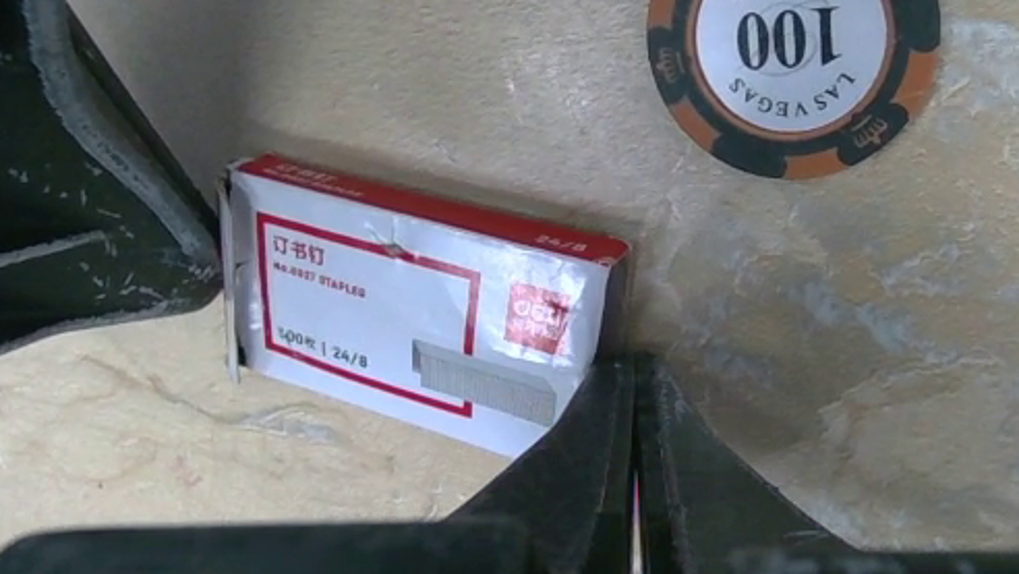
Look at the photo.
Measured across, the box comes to 3.8 cm.
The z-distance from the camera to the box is 14.4 cm.
